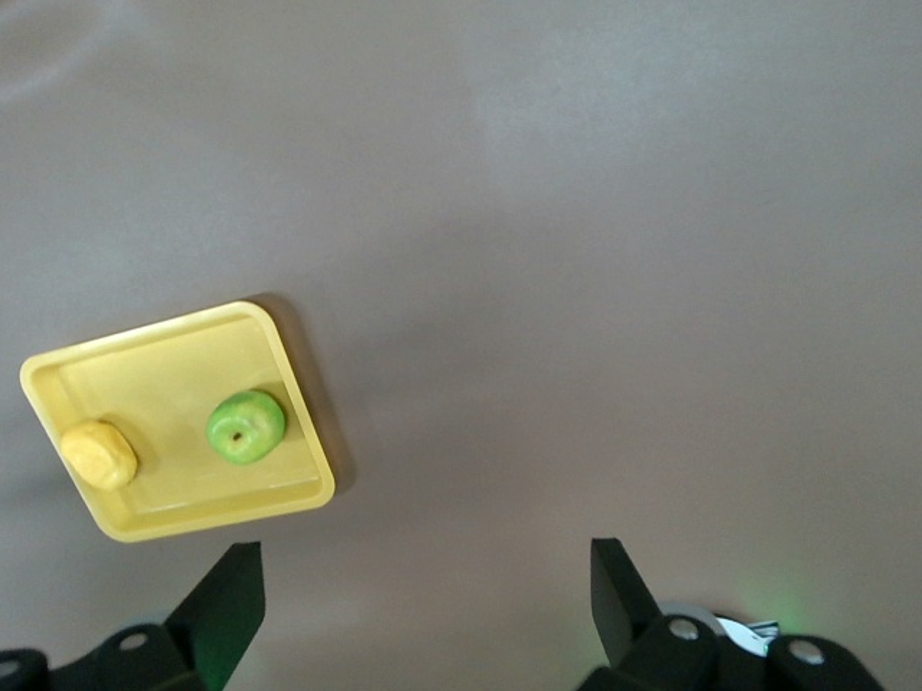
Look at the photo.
Question: The yellow tray at pixel [154, 380] from the apple at pixel [245, 431], distance? Round it.
Answer: 6 inches

Question: The apple at pixel [245, 431] less wide than 2 inches? Yes or no?
Answer: No

Question: What is the depth value of the apple at pixel [245, 431]? Round it.
Answer: 24 inches

